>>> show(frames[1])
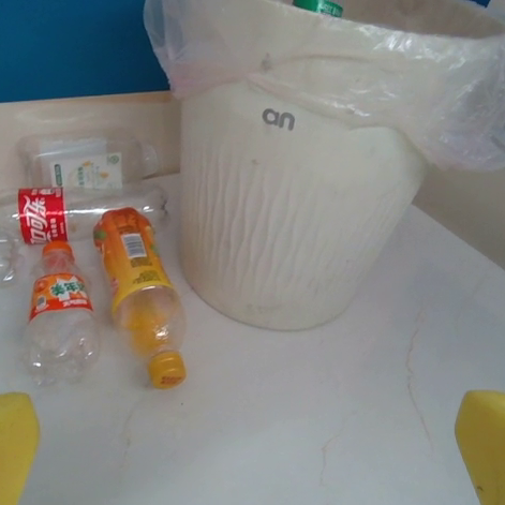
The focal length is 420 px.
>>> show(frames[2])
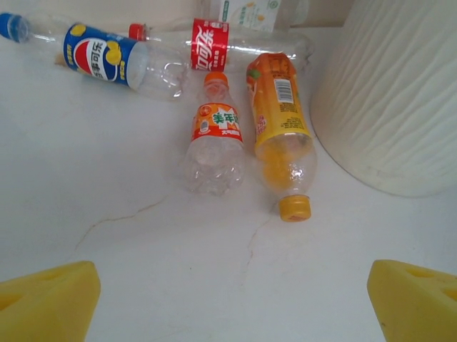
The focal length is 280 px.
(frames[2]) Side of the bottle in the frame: left.
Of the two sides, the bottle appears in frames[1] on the left.
